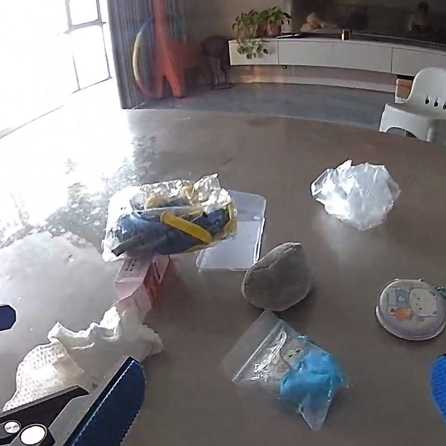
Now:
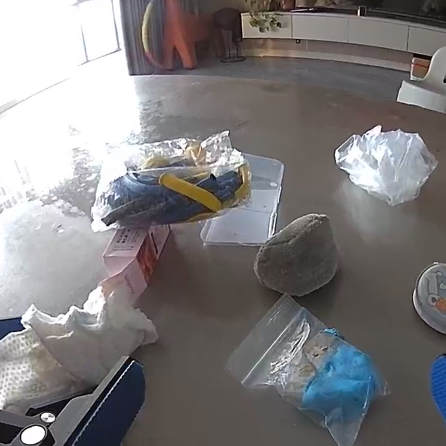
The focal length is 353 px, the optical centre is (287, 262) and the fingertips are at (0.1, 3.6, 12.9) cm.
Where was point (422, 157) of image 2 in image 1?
[388, 186]
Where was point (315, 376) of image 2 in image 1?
[289, 372]
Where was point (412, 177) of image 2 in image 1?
[378, 205]
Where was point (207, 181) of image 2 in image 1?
[200, 218]
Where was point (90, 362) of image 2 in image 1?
[107, 369]
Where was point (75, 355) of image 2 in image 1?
[96, 363]
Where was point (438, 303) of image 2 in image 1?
[396, 313]
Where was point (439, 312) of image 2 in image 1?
[397, 320]
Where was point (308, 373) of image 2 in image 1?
[284, 369]
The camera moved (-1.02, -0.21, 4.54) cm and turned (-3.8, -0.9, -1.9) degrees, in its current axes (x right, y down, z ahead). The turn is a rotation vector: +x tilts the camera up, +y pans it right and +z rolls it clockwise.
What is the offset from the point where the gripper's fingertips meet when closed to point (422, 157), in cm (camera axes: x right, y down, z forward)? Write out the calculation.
In image 1: (388, 186)
Lens distortion: too large to triangulate
Depth by eye ≈ 26.6 cm
Right of the camera ≈ 11.1 cm
Down from the camera ≈ -8.7 cm
Offset = (right, down, depth) - fingertips = (11.1, -8.7, 26.6) - (0.1, 3.6, 12.9) = (11.0, -12.3, 13.7) cm
Between the fingers? no
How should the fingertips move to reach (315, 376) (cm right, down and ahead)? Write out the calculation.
In image 1: (289, 372)
Lens distortion: small
Corrected for the turn = (289, 372) rotated by (3.8, 0.9, 1.9) degrees = (291, 347)
Shift in y = 347 - 376 = -29 px
Pixels from centre = 347 - 262 = 85 px
Depth = (focal length · move down - pixels from centre · move ahead) / shift = (353 · (-0.21) - 85 · 4.54) / (-29) = (-74.13 - 385.9) / (-29) = -460.03 / (-29) = 15.9 cm
Right of the camera ≈ 1.3 cm
Down from the camera ≈ 5.3 cm
Offset = (right, down, depth) - fingertips = (1.3, 5.3, 15.9) - (0.1, 3.6, 12.9) = (1.2, 1.7, 3.0) cm
Between the fingers? no
